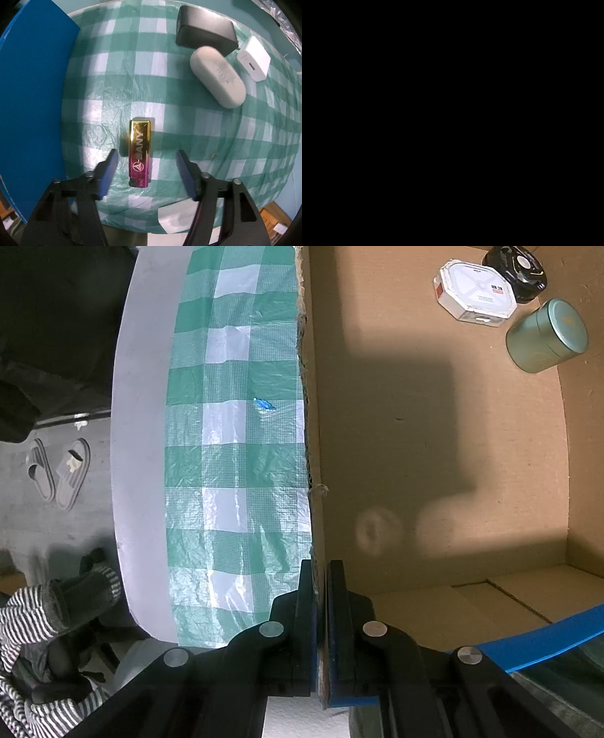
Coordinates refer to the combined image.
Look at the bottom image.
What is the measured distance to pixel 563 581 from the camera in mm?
165

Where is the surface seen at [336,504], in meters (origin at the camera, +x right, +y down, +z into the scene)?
(0.023, 0.008, 0.204)

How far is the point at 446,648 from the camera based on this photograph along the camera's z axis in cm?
12.7

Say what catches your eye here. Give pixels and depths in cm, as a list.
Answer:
- green-checked cloth [239, 400]: 20.4 cm
- counter [144, 390]: 20.9 cm

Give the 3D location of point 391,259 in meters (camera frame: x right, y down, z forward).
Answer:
(0.071, -0.189, 0.191)

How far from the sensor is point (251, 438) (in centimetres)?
20.5

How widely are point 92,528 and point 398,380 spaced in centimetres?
118.0

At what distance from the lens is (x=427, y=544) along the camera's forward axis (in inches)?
7.97

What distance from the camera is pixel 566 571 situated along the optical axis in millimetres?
180

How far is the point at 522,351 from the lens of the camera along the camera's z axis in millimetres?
175

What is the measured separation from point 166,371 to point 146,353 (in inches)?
1.14

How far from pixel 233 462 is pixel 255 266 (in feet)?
0.528

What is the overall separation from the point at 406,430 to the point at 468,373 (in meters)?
0.070

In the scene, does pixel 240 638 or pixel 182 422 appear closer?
pixel 240 638

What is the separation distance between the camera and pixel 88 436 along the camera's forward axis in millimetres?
948

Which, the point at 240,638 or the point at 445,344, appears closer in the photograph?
the point at 240,638

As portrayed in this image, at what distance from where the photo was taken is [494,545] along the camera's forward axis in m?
0.200

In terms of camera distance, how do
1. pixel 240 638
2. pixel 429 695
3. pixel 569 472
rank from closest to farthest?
pixel 429 695
pixel 240 638
pixel 569 472
